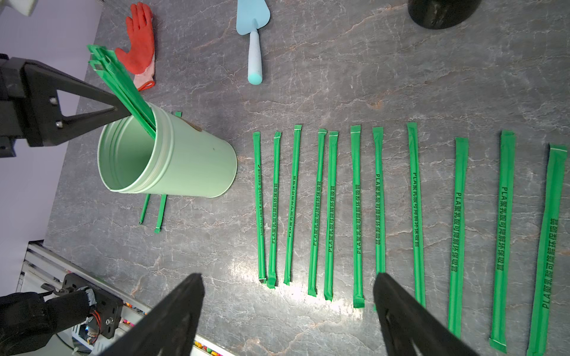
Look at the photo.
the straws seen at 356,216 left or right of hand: right
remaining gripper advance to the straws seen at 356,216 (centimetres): 17.0
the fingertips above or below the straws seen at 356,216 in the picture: below
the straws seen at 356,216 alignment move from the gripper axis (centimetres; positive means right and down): (9.8, 9.2)
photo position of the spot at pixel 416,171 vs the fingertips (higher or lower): higher
